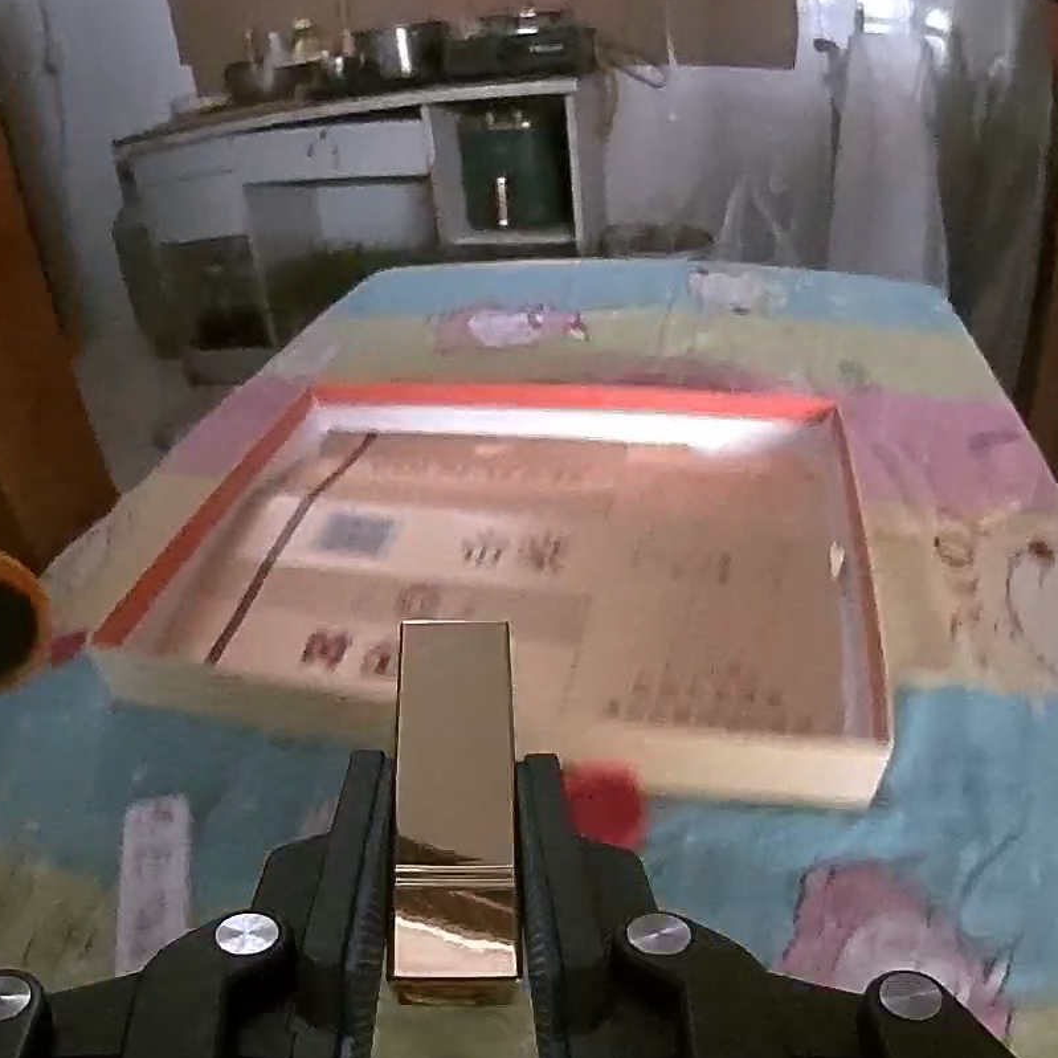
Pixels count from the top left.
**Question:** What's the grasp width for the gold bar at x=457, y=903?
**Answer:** The gold bar at x=457, y=903 measures 0.016 metres across.

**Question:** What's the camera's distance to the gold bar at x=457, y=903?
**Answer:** Looking through the camera, the gold bar at x=457, y=903 is about 0.101 metres away.

